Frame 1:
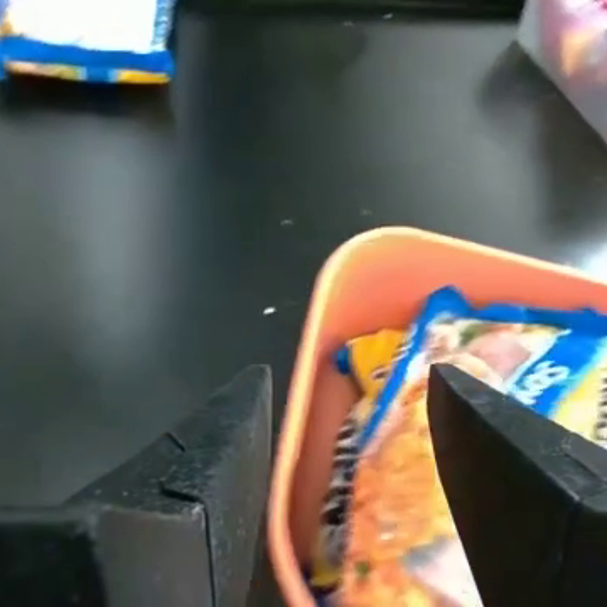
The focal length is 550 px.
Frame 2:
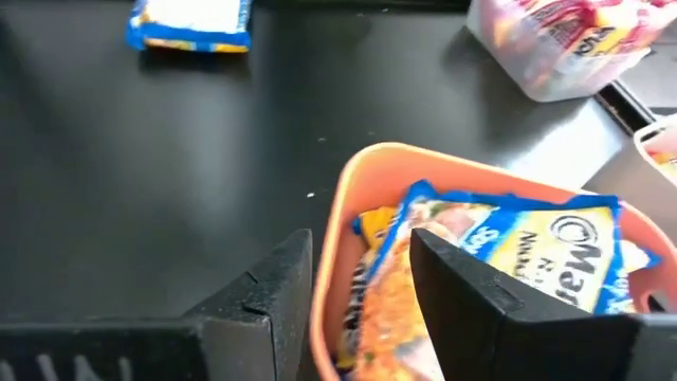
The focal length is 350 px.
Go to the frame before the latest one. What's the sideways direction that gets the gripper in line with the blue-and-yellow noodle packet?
left

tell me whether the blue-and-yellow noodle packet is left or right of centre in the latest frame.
left

